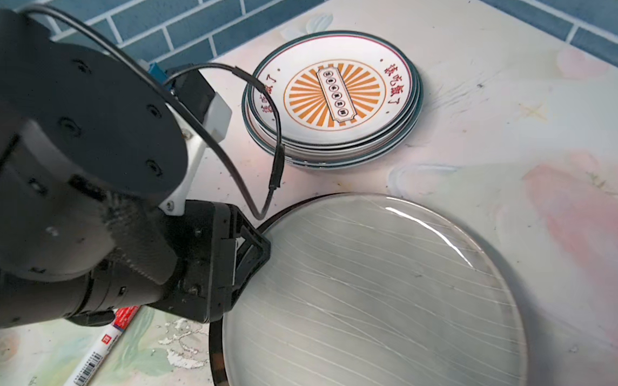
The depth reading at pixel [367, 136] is 0.37 m.
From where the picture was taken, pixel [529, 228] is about 0.35 m away.
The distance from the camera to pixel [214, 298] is 0.20 m.
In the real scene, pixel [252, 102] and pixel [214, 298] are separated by 0.26 m, point to point.
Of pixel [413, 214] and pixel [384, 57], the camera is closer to pixel [413, 214].
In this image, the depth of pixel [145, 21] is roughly 0.49 m.
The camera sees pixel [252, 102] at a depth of 0.40 m.
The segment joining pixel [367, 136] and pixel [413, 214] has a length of 0.09 m.
